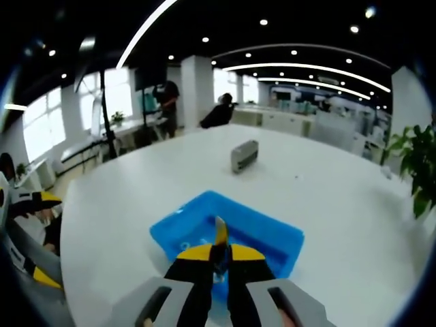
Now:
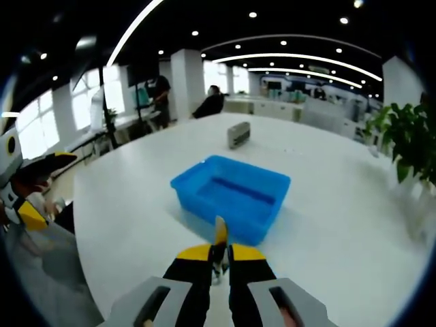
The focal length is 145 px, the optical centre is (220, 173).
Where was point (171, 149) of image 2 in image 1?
[167, 168]
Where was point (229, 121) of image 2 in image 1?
[236, 135]
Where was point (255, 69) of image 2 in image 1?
[264, 79]
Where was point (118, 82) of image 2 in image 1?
[127, 85]
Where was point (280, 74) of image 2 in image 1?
[289, 85]
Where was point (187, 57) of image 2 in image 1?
[197, 64]
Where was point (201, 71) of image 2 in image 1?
[211, 79]
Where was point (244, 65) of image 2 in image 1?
[254, 75]
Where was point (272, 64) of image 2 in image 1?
[282, 74]
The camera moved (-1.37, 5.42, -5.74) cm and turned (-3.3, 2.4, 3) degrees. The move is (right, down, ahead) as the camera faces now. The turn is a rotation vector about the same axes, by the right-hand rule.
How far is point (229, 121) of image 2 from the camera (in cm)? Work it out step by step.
Same point in image 1: (236, 135)
Lens distortion: small
With the camera's turn undone = (236, 135) rotated by (3.3, -2.4, -3) degrees = (228, 125)
Shift in y = 125 - 121 = 4 px, too small to triangulate
Depth by eye ≈ 83.6 cm
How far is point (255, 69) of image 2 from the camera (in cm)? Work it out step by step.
Same point in image 1: (264, 79)
Lens distortion: too large to triangulate
Depth by eye ≈ 464.3 cm
